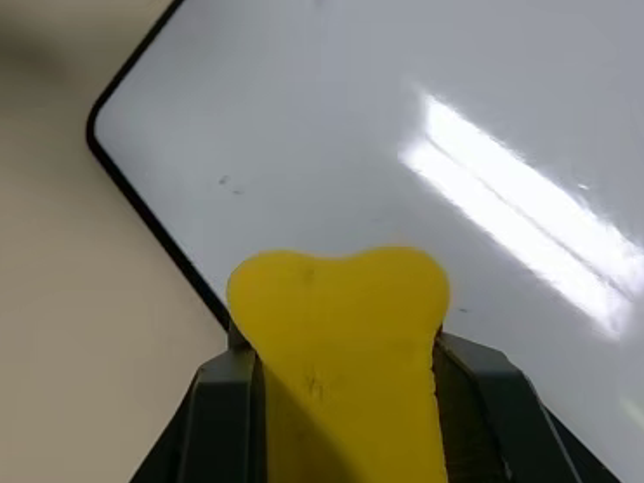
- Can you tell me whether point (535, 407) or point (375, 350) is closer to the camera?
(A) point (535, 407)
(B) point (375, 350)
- A
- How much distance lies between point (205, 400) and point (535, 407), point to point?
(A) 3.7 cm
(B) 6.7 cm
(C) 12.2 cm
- A
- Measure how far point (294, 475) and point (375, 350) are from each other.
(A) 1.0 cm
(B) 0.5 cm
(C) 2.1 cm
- C
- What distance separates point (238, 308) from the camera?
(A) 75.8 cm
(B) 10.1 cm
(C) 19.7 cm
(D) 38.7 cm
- B
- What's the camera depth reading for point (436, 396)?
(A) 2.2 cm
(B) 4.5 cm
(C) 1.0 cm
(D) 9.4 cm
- D
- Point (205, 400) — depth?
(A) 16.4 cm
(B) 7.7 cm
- B
